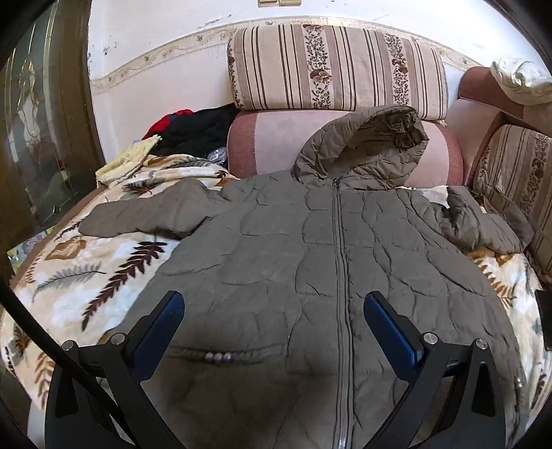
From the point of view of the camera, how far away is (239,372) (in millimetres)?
164

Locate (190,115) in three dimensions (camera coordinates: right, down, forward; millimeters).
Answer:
(-340, -466, 721)

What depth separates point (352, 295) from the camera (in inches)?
9.23

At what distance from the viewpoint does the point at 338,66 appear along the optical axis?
0.477 meters

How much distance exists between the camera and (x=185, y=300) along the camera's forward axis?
229 millimetres

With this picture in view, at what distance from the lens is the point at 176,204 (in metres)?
0.367

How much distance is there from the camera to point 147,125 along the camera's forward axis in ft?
2.742

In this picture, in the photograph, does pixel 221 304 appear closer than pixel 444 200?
Yes

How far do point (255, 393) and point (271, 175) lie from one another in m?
0.441

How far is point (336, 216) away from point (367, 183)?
6.00 inches

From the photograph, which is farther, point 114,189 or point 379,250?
point 114,189

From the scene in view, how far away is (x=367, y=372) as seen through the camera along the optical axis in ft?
0.496

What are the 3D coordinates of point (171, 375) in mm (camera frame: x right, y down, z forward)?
(-101, 140, 154)

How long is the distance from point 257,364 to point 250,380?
0.018m

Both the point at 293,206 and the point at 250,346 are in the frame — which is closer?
the point at 250,346

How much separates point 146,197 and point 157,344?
1.814 feet

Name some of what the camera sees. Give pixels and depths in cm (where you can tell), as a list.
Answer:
- leaf-print blanket [86, 276]
- beaded pocket [217, 356]: 17.7 cm
- grey-brown quilted hooded jacket [304, 263]: 27.8 cm
- wood-and-glass door [38, 131]

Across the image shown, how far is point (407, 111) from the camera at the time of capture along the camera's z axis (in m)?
0.365
